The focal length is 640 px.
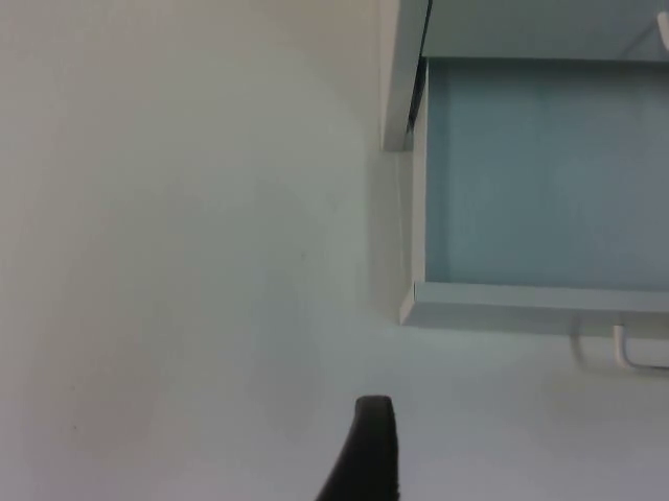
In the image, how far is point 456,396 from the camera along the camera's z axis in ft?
1.301

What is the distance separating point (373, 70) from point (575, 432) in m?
0.297

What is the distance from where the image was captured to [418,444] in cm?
38.5

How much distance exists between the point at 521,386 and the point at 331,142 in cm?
21.6

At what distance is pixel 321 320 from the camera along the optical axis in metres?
0.416

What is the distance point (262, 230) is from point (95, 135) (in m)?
0.147

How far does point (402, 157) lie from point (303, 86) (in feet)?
0.319

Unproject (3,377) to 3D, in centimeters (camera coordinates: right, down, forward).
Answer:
(-20.7, 7.1, 40.0)

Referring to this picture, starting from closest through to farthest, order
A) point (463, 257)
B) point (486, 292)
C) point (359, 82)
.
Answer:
point (486, 292) < point (463, 257) < point (359, 82)

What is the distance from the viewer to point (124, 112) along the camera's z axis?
0.480 meters

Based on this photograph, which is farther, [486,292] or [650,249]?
[650,249]

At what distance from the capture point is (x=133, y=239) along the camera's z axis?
1.438ft

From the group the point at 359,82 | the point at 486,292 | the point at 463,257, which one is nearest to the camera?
the point at 486,292

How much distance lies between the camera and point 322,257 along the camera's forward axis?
43.4 centimetres

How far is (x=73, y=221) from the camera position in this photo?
1.455ft

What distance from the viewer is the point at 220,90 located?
49.0 centimetres

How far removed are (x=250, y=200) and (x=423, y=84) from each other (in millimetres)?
144

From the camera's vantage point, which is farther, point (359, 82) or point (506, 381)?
point (359, 82)

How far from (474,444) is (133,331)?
0.734ft

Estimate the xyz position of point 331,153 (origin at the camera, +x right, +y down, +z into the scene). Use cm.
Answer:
(-0.5, -7.9, 46.7)

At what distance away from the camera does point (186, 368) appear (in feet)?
1.321

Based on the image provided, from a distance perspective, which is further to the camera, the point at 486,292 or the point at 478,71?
the point at 478,71

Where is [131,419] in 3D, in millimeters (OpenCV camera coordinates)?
(-125, 95, 390)
